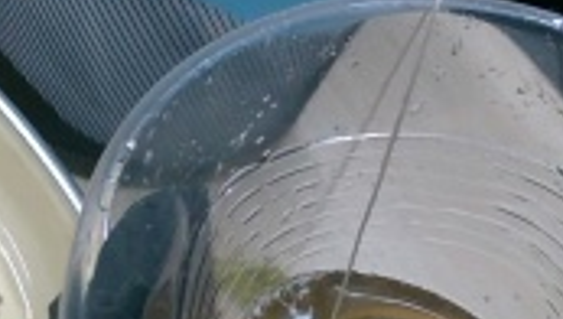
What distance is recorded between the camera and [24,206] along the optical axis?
0.602 feet

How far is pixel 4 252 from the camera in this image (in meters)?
0.186

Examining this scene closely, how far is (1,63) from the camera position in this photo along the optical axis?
1.059 ft

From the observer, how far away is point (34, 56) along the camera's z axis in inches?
11.91

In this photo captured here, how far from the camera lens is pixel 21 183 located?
18.4 cm

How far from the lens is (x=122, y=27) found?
27.4 cm
